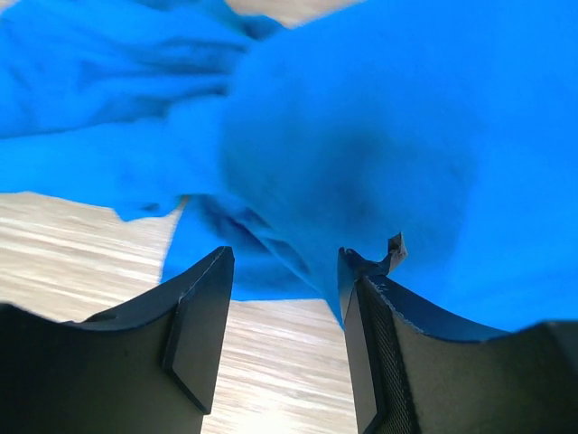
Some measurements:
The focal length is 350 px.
Operator: Which is nearest the camera out of the point at (457, 176) and the point at (181, 146)?
1. the point at (181, 146) 2. the point at (457, 176)
Robot: 2
Operator: What distance is the point at (377, 135) from the camera at?
1. 7cm 2. 3cm 3. 14cm
Robot: 3
Operator: How far is the point at (458, 219) away from the point at (177, 191)?
1. 13cm 2. 22cm 3. 38cm
Robot: 1
Operator: Determine the distance from the point at (377, 135) to the point at (233, 118).
Robot: 7cm
